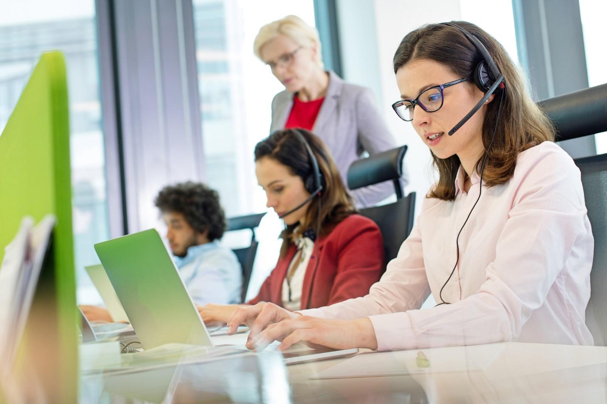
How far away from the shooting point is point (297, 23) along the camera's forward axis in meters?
2.45

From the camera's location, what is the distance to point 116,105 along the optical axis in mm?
3238

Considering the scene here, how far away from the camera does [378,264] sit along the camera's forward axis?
1.56 metres

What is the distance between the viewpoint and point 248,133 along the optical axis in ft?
11.1

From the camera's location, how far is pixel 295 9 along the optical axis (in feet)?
11.6

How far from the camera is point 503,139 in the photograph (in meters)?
1.09

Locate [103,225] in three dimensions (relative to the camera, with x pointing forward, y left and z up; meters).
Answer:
(3.18, 1.08, -0.13)

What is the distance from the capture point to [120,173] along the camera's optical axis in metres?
3.20

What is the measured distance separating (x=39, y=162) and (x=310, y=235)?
1.35m

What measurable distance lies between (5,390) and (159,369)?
22 cm

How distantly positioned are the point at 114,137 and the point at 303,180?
1727 mm

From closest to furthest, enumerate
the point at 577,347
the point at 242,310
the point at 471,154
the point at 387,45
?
the point at 577,347
the point at 242,310
the point at 471,154
the point at 387,45

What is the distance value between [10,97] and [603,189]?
2.91 metres

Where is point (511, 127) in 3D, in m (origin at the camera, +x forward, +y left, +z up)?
(1.08, -0.38, 0.14)

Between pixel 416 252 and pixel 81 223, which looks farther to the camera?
pixel 81 223

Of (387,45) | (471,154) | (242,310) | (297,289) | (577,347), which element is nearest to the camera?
(577,347)

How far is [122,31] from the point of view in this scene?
3221 millimetres

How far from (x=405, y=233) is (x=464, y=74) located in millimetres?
579

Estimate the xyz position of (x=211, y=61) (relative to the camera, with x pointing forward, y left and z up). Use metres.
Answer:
(3.40, 0.53, 0.81)

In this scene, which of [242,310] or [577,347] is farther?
[242,310]

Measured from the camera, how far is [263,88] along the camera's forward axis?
3.41m

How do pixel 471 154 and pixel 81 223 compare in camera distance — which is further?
pixel 81 223

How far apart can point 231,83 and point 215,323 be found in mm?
2201
